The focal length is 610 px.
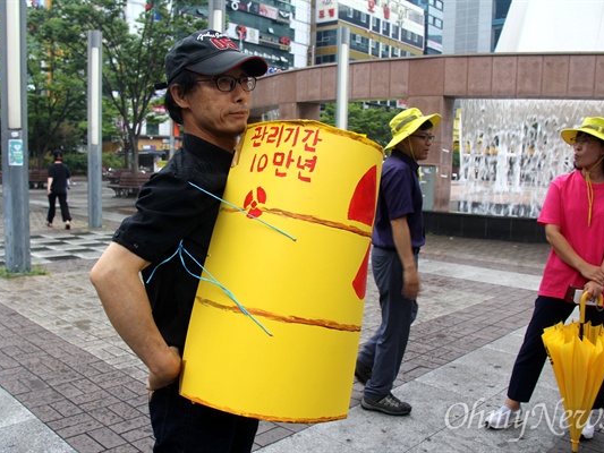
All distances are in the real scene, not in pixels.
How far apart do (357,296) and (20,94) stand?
748 cm

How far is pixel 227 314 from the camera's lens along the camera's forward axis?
1509 mm

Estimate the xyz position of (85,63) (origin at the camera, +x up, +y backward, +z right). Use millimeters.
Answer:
(5648, -21094, -7519)

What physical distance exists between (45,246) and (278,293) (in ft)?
32.5

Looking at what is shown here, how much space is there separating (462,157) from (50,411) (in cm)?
1286

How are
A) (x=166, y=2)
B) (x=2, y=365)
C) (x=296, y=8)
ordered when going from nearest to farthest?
1. (x=2, y=365)
2. (x=166, y=2)
3. (x=296, y=8)

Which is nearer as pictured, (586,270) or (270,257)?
(270,257)

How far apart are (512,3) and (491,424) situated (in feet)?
56.3

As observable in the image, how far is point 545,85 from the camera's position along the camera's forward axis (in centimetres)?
1218

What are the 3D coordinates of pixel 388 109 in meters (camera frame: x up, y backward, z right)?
(10.61, -55.16, 7.79)

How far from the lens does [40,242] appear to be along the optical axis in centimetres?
1076

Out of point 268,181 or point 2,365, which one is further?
point 2,365

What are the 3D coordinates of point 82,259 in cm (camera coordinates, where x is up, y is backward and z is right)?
(-51, -918, -333)

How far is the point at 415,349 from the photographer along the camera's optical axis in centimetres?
516

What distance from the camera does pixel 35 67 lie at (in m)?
27.6

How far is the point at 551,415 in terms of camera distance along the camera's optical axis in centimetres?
382

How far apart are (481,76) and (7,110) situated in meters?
9.10

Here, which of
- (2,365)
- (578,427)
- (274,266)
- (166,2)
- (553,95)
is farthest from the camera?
(166,2)

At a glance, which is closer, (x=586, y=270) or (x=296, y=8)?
(x=586, y=270)

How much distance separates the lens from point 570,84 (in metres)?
12.0

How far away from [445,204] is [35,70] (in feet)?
72.5

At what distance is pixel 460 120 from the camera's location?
14869mm

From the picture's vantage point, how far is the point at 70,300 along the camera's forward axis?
6.60 metres
